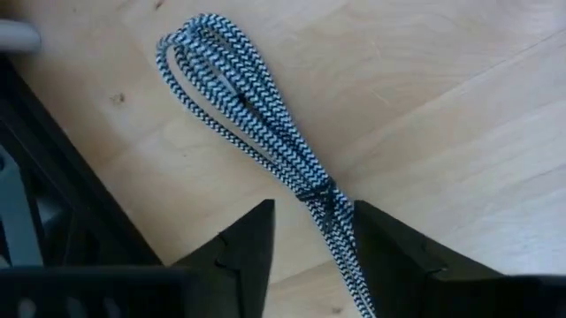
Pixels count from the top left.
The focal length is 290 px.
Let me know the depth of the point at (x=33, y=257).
Roughly 115mm
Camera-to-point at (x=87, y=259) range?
Roughly 127mm
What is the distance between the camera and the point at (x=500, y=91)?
Roughly 110mm
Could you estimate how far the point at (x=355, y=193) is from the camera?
Roughly 129mm
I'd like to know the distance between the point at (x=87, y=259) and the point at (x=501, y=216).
Roughly 186mm
